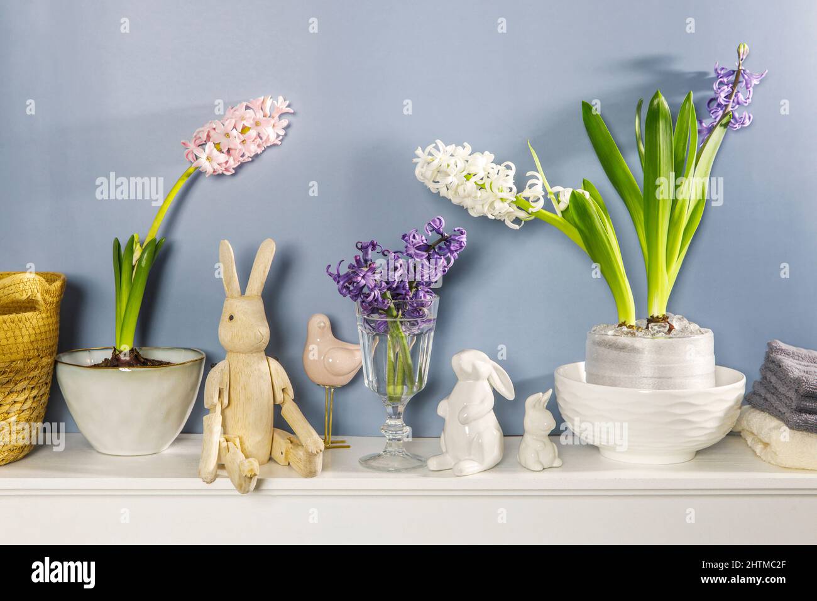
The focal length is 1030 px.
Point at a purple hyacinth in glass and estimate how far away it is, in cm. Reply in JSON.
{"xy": [397, 322], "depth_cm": 99.7}
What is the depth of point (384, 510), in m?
0.96
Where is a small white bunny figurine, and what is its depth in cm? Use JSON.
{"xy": [472, 415], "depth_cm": 98.0}
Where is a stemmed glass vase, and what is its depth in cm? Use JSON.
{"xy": [396, 371], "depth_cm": 100.8}
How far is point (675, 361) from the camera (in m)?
0.98
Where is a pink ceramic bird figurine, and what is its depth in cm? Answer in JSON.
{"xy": [329, 367], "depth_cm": 104.3}
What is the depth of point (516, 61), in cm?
107.9
